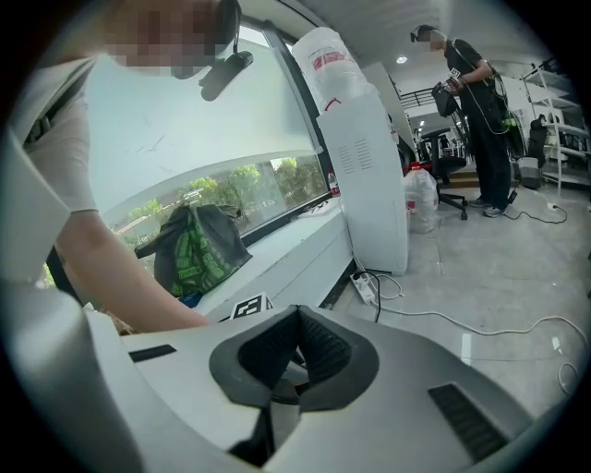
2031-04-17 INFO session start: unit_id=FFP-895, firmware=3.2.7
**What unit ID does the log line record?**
The log line records the unit ID as FFP-895.

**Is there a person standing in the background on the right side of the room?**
Yes, there is

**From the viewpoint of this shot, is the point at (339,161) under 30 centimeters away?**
Nope.

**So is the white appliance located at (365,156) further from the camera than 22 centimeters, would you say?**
Yep.

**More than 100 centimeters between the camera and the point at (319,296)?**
Nope.

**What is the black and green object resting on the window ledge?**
A backpack

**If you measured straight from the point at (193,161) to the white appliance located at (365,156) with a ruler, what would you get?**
About 75.2 centimeters.

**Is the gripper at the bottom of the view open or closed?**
Closed, or nearly so

